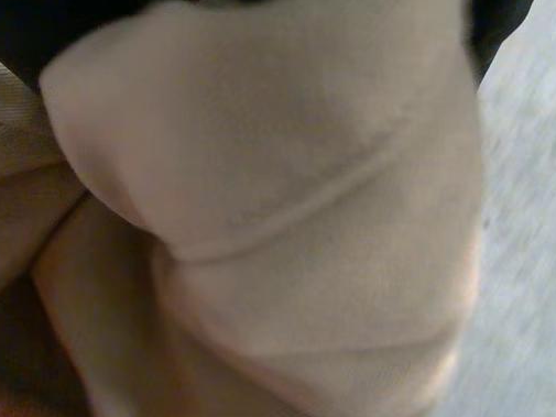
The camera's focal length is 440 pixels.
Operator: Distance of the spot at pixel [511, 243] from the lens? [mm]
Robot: 474 mm
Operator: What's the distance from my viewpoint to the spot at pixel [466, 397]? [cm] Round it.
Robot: 44 cm
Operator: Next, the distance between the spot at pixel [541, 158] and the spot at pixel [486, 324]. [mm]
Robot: 196 mm
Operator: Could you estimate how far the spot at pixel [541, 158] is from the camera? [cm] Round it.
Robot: 49 cm
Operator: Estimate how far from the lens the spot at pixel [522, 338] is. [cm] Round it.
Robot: 45 cm
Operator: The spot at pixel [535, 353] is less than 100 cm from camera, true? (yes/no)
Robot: yes
